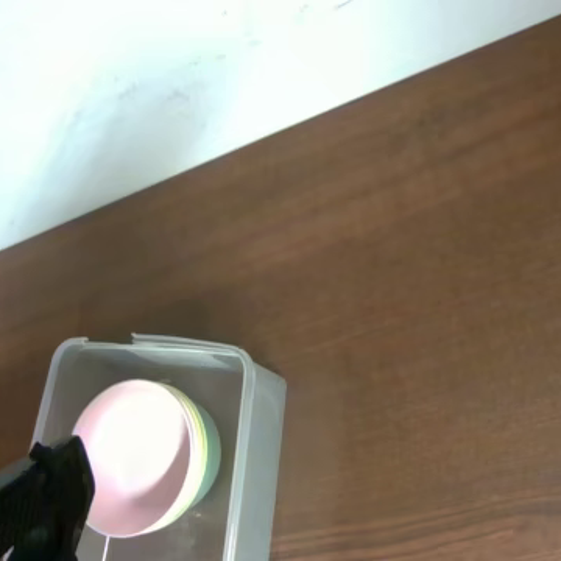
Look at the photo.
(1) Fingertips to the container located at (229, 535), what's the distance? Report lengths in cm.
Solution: 30.6 centimeters
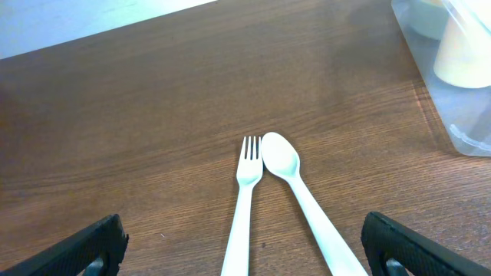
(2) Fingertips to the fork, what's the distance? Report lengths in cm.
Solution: 15.2 centimeters
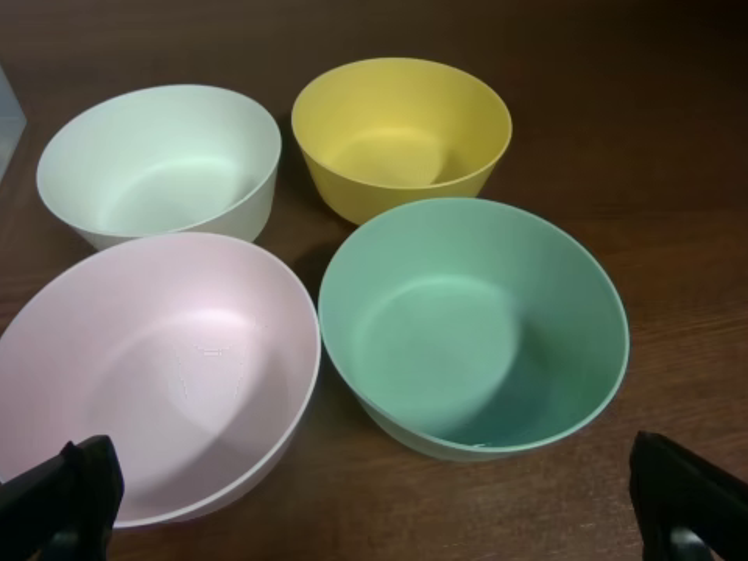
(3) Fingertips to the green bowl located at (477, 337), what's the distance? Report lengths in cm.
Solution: 15.8 centimeters
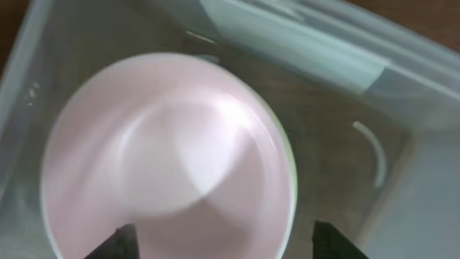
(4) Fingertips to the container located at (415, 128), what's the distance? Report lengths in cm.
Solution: 14.5 centimeters
